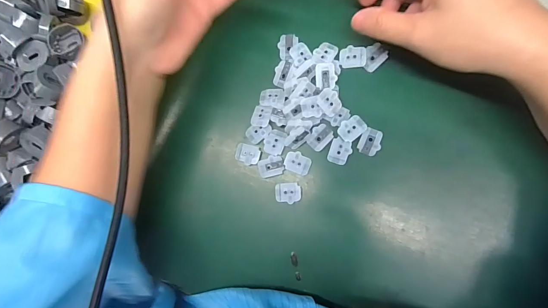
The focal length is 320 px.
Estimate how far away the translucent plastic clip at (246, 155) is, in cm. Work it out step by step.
Endpoints: (235, 154), (261, 154)
Physical size ≈ 2.2 cm
Size in the image = 261 − 235 = 26 px
Depth = focal length × physical size / size in the image = 320 × 2.2 / 26 = 27.1 cm
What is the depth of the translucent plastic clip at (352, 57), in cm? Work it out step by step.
Endpoints: (338, 57), (366, 57)
Physical size ≈ 2.3 cm
Size in the image = 366 − 338 = 28 px
Depth = focal length × physical size / size in the image = 320 × 2.3 / 28 = 26.3 cm
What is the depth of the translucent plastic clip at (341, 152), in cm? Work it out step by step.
Endpoints: (344, 140), (332, 163)
Physical size ≈ 2.1 cm
Size in the image = √((344 − 332)² + (163 − 140)²) = 26 px
Depth = focal length × physical size / size in the image = 320 × 2.1 / 26 = 25.8 cm
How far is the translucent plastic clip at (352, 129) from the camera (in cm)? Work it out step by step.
Endpoints: (341, 138), (361, 118)
Physical size ≈ 2.3 cm
Size in the image = √((361 − 341)² + (138 − 118)²) = 28 px
Depth = focal length × physical size / size in the image = 320 × 2.3 / 28 = 26.3 cm
